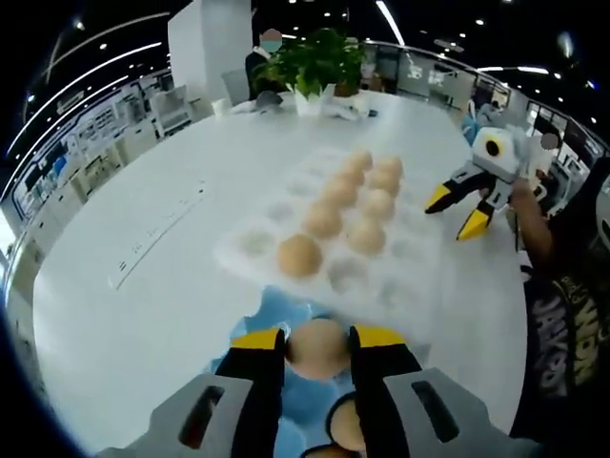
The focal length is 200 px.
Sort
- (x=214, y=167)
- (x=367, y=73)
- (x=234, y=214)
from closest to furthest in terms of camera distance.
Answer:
1. (x=234, y=214)
2. (x=214, y=167)
3. (x=367, y=73)

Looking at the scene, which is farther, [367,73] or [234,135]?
[367,73]

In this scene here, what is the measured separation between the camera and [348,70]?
1.535 ft

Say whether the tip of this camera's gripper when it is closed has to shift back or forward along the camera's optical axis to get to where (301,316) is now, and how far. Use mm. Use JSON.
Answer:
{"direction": "forward", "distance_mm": 33}

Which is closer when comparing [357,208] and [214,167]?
[357,208]

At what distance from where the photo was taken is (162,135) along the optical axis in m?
1.657

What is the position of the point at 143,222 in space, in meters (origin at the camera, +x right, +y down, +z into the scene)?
(-0.317, -0.021, 0.281)

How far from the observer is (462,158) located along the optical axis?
437 mm

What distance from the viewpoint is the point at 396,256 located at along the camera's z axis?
193 mm

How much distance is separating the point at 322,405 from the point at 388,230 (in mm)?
184

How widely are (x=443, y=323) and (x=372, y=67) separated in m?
6.317

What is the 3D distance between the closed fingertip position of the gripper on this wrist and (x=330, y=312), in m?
0.037

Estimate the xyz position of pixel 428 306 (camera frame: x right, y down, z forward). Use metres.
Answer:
(0.106, 0.066, 0.154)

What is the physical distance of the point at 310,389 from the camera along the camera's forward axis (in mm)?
118

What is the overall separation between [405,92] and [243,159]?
628.3cm

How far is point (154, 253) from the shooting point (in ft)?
0.768

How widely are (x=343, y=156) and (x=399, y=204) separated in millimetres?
143

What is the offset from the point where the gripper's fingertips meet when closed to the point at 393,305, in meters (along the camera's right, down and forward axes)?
(0.072, 0.011, 0.032)

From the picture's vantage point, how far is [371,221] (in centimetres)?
20.1

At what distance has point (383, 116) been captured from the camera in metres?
0.654

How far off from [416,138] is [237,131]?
55.7cm

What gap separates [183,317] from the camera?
6.92 inches

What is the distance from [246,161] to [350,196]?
26.5 centimetres

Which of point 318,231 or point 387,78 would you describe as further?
point 387,78

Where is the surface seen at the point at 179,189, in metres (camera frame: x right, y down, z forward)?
(-0.272, -0.091, 0.343)

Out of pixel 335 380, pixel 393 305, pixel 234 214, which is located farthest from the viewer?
pixel 234 214

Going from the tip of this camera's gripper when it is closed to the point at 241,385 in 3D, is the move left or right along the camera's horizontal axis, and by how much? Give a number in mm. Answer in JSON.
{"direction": "left", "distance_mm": 22}
